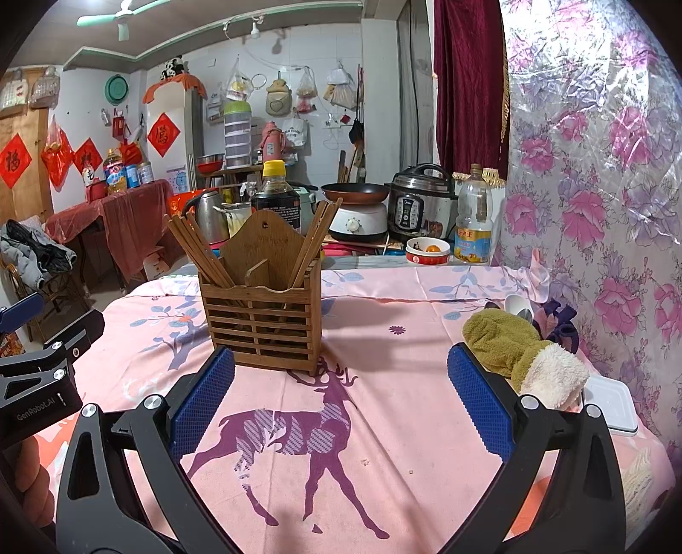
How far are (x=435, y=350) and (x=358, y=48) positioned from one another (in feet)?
8.583

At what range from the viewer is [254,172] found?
6.599 ft

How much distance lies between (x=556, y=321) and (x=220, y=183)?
239.4 centimetres

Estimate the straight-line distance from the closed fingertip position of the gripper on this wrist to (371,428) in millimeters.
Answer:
158

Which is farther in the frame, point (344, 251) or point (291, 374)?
point (344, 251)

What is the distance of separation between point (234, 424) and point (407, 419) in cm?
18.1

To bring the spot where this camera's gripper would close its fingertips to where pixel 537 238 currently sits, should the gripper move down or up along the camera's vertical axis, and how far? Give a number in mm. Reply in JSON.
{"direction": "up", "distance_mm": 117}

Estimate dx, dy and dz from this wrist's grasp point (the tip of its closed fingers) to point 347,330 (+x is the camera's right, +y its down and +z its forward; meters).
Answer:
(0.008, 0.054, 0.276)

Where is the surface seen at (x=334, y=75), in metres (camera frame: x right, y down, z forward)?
(-0.062, -1.800, 1.904)

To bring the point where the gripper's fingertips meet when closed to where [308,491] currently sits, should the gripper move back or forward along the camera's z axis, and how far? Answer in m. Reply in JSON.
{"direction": "forward", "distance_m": 0.033}

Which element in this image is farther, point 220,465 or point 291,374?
point 291,374

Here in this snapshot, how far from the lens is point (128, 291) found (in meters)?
1.496

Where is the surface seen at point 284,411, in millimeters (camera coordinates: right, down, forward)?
(-62, 150, 252)

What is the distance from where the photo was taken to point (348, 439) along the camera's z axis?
0.711 feet

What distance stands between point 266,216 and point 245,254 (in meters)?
0.060

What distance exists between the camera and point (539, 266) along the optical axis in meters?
0.490

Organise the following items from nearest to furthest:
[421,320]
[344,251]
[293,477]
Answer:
[293,477]
[421,320]
[344,251]

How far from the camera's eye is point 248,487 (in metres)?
0.159

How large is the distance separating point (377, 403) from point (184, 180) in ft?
8.297

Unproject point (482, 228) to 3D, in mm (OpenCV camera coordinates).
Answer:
(383, -119, 633)

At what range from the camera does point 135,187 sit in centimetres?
142.4

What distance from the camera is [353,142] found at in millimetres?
2177

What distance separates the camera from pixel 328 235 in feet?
3.253

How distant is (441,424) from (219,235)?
1057mm

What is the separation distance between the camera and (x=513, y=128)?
18.75 inches

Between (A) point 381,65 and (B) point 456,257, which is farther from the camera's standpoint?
(A) point 381,65

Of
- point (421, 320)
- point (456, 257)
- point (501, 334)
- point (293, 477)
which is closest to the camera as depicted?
point (293, 477)
